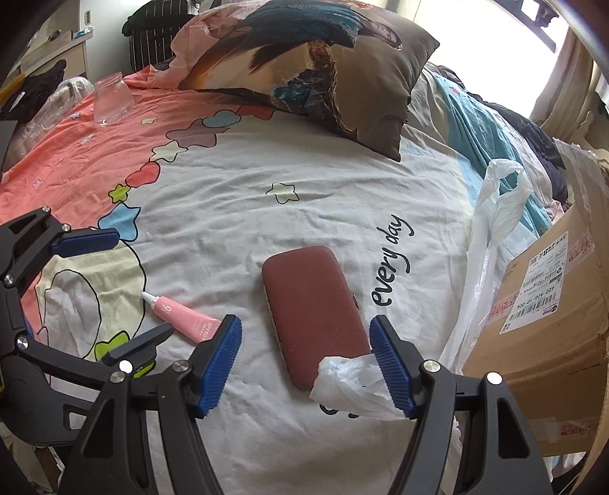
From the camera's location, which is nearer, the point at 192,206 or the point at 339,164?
the point at 192,206

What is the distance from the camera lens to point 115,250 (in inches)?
6.87

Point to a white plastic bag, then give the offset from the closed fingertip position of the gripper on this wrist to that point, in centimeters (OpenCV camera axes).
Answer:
[354, 381], offset (2.3, 2.4, -2.5)

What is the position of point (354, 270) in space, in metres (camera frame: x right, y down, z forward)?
(0.043, 0.009, 0.200)

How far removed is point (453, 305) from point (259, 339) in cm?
19.0

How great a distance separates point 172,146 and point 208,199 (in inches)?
5.24

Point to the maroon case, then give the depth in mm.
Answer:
(314, 314), 164 mm

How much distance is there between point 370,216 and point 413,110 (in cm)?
33.9

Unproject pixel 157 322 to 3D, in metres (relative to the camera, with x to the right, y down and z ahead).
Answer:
(-0.116, 0.048, 0.153)

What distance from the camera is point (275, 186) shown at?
0.781 ft

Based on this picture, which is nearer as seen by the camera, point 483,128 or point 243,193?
point 243,193

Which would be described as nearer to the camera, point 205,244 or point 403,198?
point 205,244

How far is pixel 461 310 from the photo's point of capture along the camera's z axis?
18.5 centimetres

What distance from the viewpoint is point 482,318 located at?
194 mm

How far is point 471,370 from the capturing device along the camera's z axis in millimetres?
152

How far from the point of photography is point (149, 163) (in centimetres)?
23.5

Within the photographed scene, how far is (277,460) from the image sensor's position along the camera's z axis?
0.118 meters

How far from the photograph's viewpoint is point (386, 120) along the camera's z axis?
10.94 inches

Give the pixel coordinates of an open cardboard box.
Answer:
(548, 335)

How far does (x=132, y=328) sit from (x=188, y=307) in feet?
0.179
